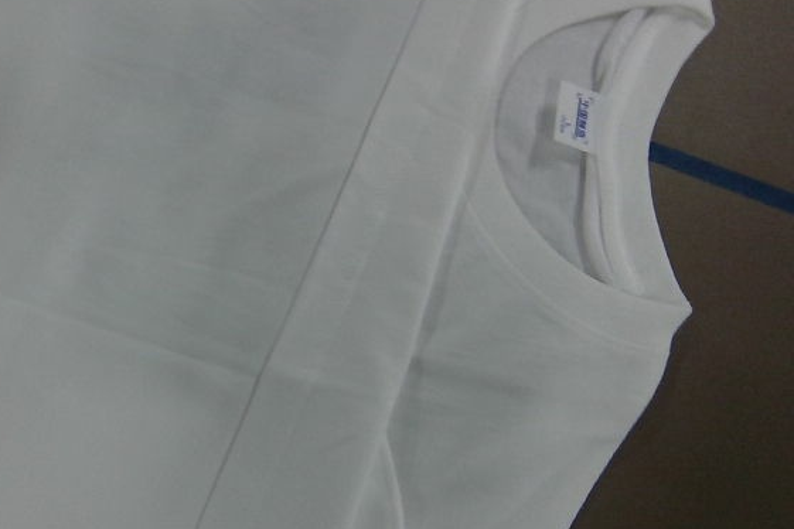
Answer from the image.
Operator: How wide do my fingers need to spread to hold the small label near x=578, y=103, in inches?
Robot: Around 0.7in across.
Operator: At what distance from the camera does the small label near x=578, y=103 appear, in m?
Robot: Approximately 0.310m.
